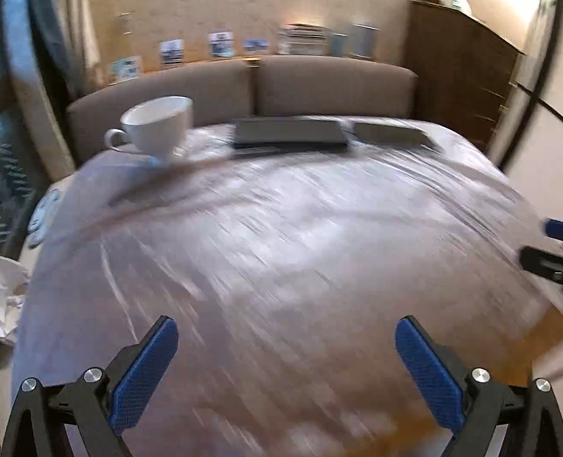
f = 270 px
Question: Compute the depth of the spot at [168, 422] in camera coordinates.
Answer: 11.1 cm from the camera.

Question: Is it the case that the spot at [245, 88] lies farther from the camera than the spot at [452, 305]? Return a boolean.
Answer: true

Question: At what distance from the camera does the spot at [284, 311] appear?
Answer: I'd estimate 16.6 cm.

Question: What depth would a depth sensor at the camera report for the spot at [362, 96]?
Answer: Looks like 128.5 cm.

